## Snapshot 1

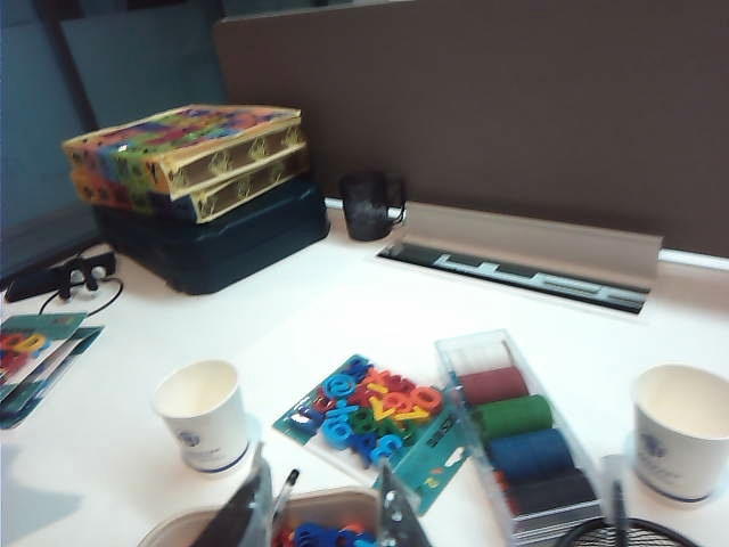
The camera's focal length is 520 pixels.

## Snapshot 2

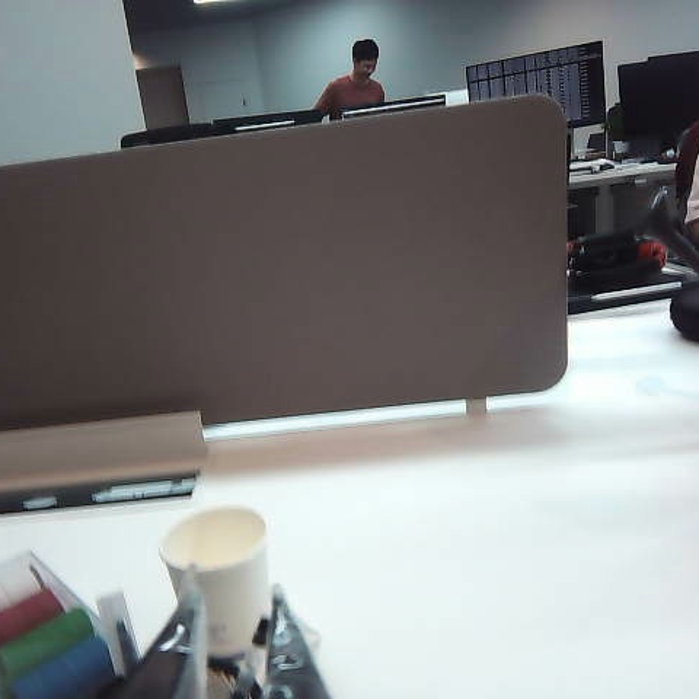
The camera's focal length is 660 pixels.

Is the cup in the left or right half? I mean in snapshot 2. Left
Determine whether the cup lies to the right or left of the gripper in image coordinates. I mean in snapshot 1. Right
